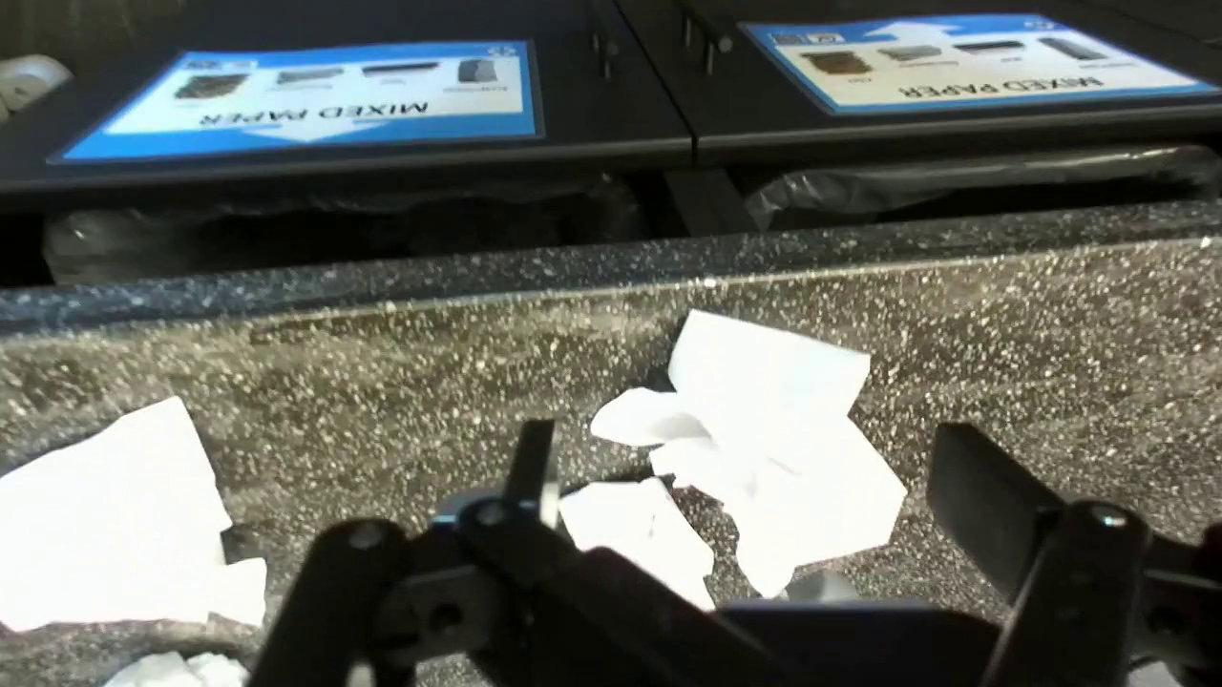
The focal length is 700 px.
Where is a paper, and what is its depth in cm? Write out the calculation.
Position in the image: (782, 458)
Edge pixels: (676, 343), (885, 543)
Apparent size = sqrt((885 - 676)^2 + (543 - 343)^2) = 289 px
Actual size ≈ 11.2 cm
Distance = focal length * actual size / apparent size = 700 * 11.2 / 289 = 27.1 cm
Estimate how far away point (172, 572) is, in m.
0.301
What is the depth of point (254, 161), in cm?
41.2
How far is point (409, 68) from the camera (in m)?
0.543
